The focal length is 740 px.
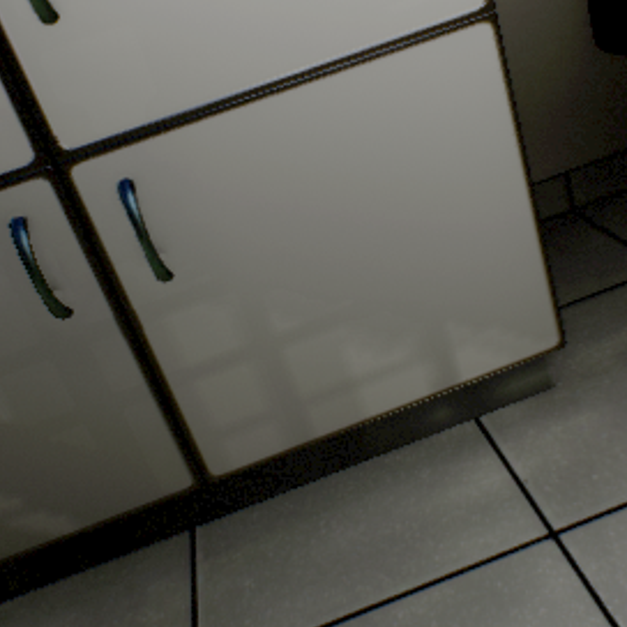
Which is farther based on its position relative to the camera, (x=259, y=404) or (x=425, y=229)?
(x=259, y=404)

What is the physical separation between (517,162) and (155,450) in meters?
0.67

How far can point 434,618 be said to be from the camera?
96 cm

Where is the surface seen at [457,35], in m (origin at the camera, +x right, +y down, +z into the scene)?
(0.19, -0.37, 0.93)

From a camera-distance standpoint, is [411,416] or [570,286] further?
[570,286]

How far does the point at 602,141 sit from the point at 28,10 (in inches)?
54.6

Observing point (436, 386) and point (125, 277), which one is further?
point (436, 386)

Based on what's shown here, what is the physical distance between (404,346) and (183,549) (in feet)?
1.57

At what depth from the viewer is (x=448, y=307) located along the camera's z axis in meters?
1.10

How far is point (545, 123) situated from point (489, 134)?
0.80 m

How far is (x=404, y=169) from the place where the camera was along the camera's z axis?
998mm

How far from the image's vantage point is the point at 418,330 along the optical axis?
111 centimetres

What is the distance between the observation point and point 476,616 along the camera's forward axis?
943 mm

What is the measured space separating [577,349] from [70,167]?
35.9 inches

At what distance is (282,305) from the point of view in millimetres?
1055

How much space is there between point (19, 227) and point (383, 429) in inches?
25.4

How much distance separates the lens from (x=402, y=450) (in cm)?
125

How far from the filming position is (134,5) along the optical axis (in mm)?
856

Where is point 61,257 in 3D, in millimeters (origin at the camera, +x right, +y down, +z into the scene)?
(-330, -79, 972)

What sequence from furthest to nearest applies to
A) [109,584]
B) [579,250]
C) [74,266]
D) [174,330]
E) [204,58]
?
[579,250], [109,584], [174,330], [74,266], [204,58]

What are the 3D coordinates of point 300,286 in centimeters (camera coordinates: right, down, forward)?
(-2, -4, 105)

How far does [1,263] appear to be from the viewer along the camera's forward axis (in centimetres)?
96

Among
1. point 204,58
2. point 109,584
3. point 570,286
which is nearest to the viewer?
point 204,58
